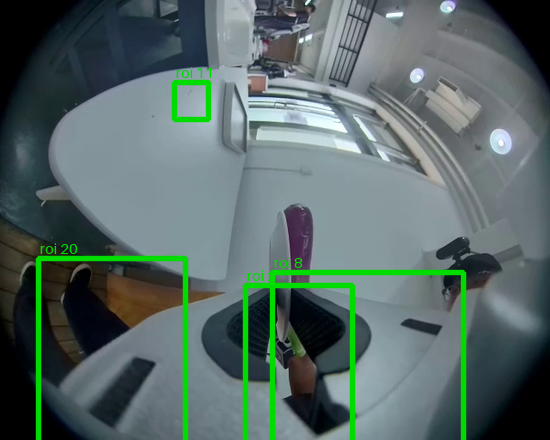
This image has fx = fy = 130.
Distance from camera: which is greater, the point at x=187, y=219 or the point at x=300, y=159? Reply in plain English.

I'd go with the point at x=300, y=159.

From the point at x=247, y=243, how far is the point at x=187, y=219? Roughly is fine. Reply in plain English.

The distance is about 555 mm.

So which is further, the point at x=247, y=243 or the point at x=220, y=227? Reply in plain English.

Probably the point at x=247, y=243.

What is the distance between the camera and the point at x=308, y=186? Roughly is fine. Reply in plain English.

Roughly 1016 mm.

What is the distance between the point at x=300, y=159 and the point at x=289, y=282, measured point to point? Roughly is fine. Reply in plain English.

roughly 1193 mm

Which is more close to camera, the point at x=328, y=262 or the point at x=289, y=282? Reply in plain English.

Should be the point at x=289, y=282.

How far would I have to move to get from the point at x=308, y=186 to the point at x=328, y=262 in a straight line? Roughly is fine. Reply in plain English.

594 mm or so.

